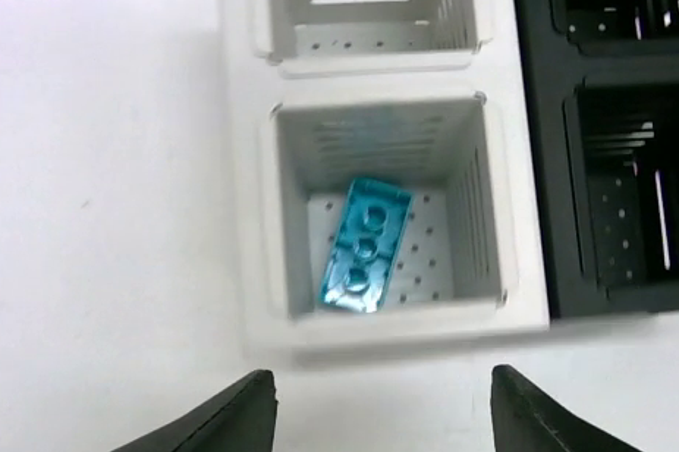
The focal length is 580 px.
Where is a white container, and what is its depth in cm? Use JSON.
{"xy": [336, 11], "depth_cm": 30.0}
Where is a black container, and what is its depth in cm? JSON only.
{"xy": [672, 140], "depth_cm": 27.8}
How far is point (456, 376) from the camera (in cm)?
33.1
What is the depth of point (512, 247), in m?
0.20
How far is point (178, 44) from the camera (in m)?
0.33
